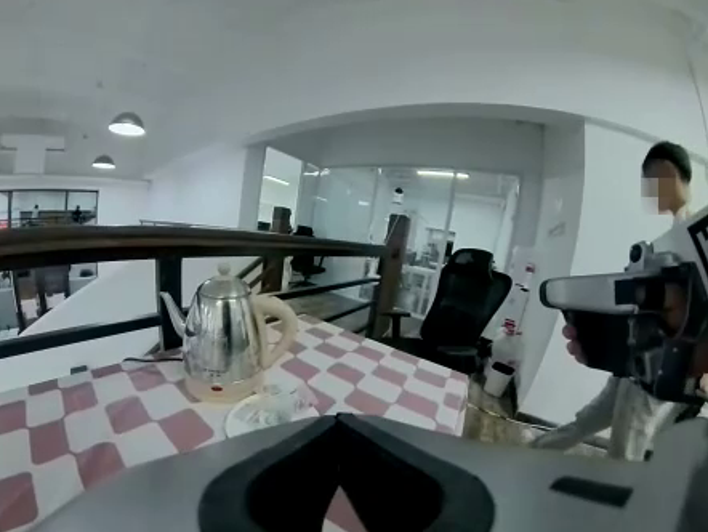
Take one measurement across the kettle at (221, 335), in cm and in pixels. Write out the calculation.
True size ≈ 20.6 cm
Edge pixels: (183, 354), (285, 304)
Apparent size = √((285 − 183)² + (354 − 304)²) = 114 px
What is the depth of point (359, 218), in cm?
407.3
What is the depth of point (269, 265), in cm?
266.0
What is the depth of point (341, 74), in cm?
176.5
